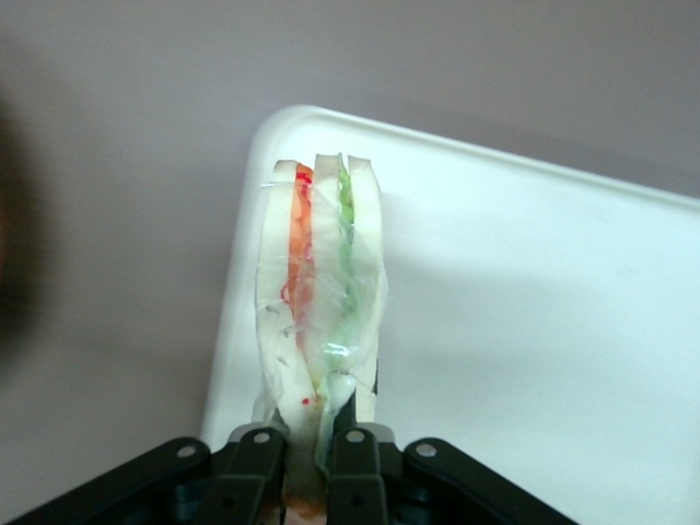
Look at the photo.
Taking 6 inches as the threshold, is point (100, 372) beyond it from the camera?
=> yes
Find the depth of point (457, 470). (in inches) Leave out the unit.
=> 4.0
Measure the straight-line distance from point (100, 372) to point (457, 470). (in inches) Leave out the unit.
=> 11.1
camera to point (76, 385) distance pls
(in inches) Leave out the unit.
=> 11.7
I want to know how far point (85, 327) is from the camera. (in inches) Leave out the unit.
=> 11.4
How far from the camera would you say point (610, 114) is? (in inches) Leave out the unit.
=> 10.8
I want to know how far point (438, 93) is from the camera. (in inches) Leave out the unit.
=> 10.6
